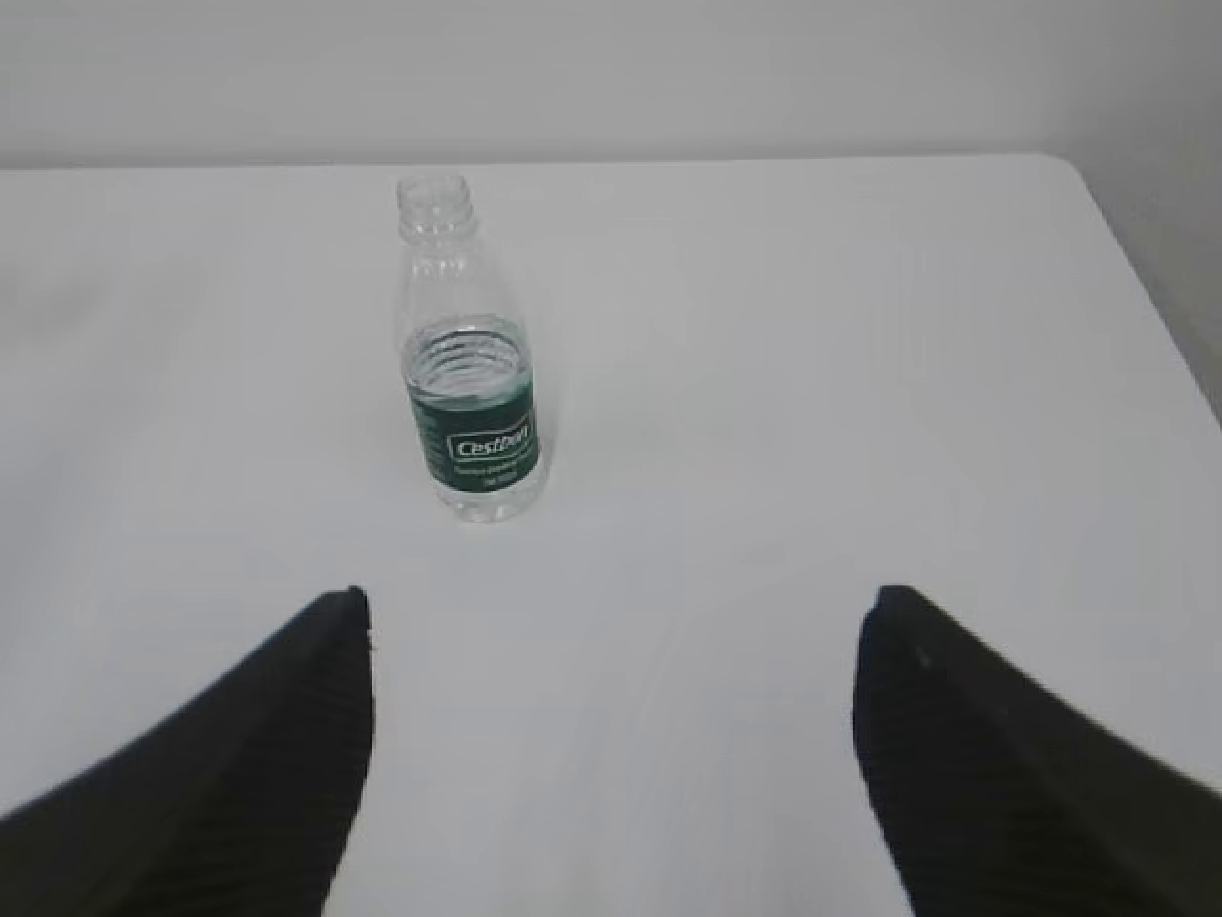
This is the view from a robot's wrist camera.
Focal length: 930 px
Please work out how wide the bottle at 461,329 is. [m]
0.057 m

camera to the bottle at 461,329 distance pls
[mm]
404 mm

